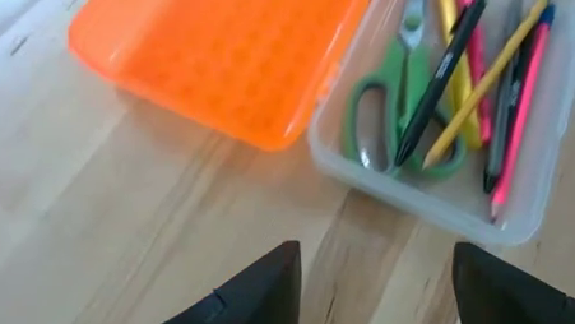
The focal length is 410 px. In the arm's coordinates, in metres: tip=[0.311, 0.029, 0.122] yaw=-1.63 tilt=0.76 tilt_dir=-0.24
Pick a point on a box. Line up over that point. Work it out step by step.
Box: pixel (458, 100)
Where the gripper would land: (328, 315)
Gap right in the picture ≈ 0.077 m
Gap up in the picture ≈ 0.128 m
Picture right, in the arm's axes = (cos(yaw), sin(yaw)) = (cos(-1.63), sin(-1.63)) = (-0.059, -0.998)
Picture up, in the arm's axes = (-sin(yaw), cos(yaw)) = (0.998, -0.059)
Move = gap right · picture right + gap up · picture up = 0.077 · (-0.059, -0.998) + 0.128 · (0.998, -0.059) = (0.123, -0.084) m
Goal = tip + move = (0.311, 0.029) + (0.123, -0.084) = (0.434, -0.055) m
Distance to move = √(0.123² + (-0.084)²) = 0.149 m
Lined up to begin with (within 0.02 m)? 0.149 ≥ 0.02, so no
